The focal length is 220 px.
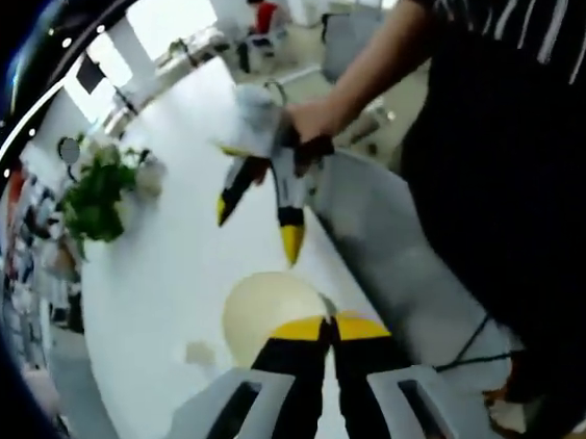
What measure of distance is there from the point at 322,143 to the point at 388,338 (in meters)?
0.201

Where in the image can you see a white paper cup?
(268, 309)

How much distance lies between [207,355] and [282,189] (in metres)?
0.401

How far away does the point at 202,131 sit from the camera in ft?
2.501

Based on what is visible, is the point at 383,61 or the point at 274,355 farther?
the point at 383,61

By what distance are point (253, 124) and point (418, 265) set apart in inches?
10.84

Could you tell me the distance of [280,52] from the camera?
2.201m

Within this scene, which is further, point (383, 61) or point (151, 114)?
point (151, 114)

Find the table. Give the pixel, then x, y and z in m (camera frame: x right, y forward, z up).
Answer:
[176, 267], at (-0.310, 0.516, -0.124)

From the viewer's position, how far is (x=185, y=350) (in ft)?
1.083

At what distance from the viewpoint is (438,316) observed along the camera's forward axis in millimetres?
238

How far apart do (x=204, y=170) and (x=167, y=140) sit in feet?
1.385

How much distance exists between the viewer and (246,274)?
1.464 feet

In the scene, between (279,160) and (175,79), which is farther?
(175,79)

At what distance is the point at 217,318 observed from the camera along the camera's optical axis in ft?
1.387

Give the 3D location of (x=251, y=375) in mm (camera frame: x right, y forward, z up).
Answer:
(-16, 59, -50)

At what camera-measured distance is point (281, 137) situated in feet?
0.780

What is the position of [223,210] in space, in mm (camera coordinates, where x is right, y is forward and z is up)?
(-104, 319, 13)

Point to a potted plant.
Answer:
(98,200)

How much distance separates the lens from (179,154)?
74.7 cm
